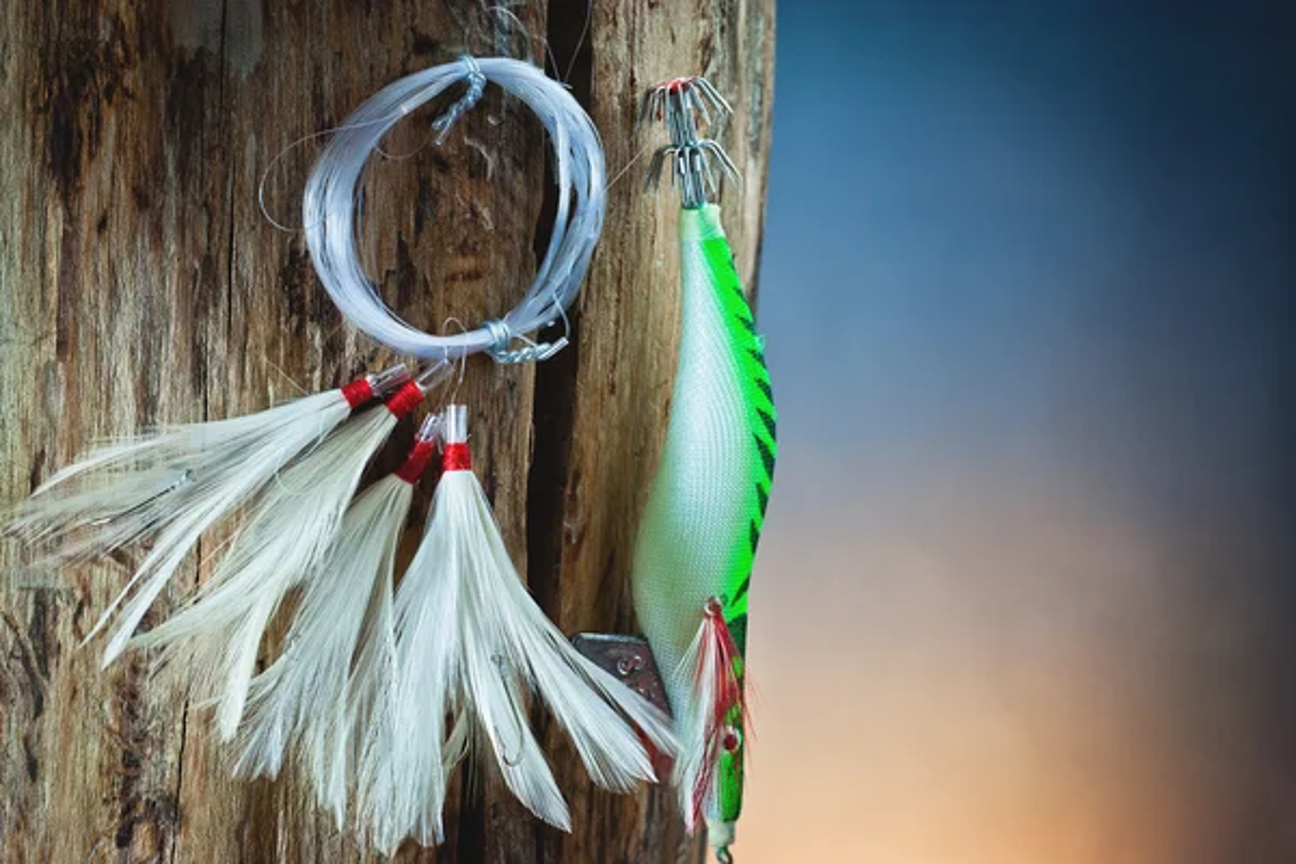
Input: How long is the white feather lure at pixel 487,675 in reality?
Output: I'd put the white feather lure at pixel 487,675 at 0.072 m.
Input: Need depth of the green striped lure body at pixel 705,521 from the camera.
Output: The camera is 0.369 m from the green striped lure body at pixel 705,521.
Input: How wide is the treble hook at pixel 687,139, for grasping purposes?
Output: About 0.016 m, judging by the image.
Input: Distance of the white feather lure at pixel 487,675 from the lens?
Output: It's about 0.362 m away.
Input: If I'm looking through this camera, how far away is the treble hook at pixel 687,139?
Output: I'd say 0.373 m.
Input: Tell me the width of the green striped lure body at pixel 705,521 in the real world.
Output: Close to 0.019 m.
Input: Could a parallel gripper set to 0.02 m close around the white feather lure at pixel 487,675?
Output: Nope.
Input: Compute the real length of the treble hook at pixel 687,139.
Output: It measures roughly 0.023 m.
